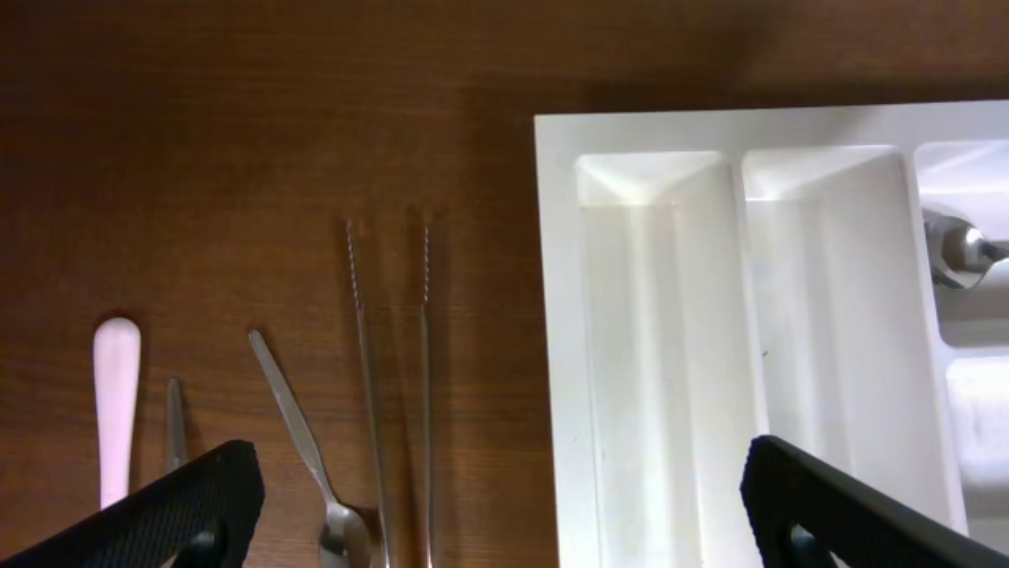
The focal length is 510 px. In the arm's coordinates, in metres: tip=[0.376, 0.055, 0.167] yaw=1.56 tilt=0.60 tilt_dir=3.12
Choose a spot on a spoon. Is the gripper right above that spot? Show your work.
Spoon: at (965, 254)
Spot straight below the gripper: (502, 397)
Offset right in the image ~ 0.239 m
Offset up in the image ~ 0.075 m
Image right, in the arm's axes = (cos(yaw), sin(yaw)) = (cos(1.56), sin(1.56)) = (0.011, 1.000)
Image up, in the arm's axes = (-sin(yaw), cos(yaw)) = (-1.000, 0.011)
Move = offset right * image right + offset up * image up = 0.239 * (0.011, 1.000) + 0.075 * (-1.000, 0.011) = (-0.072, 0.240) m
New position = tip + move = (0.376, 0.055) + (-0.072, 0.240) = (0.304, 0.295) m
Length of the move = sqrt((-0.072)**2 + 0.240**2) = 0.251 m
Lined up (within 0.02 m)? 0.251 >= 0.02, so no
